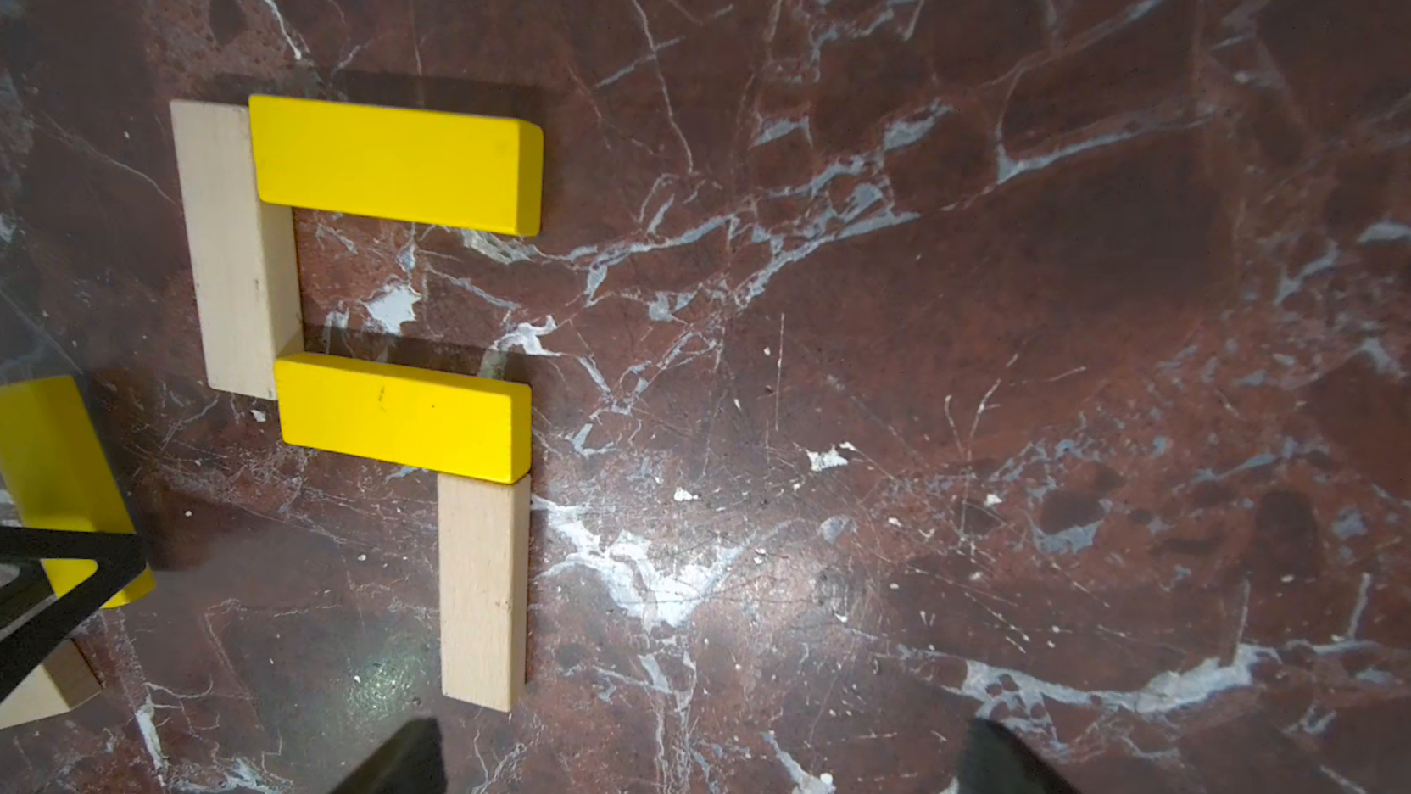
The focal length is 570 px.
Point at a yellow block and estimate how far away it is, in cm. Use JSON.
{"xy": [346, 157], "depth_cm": 17.5}
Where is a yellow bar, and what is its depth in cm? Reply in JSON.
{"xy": [30, 416], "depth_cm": 22.2}
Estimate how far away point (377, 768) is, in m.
0.080
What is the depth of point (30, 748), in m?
0.315
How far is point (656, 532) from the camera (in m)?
0.205
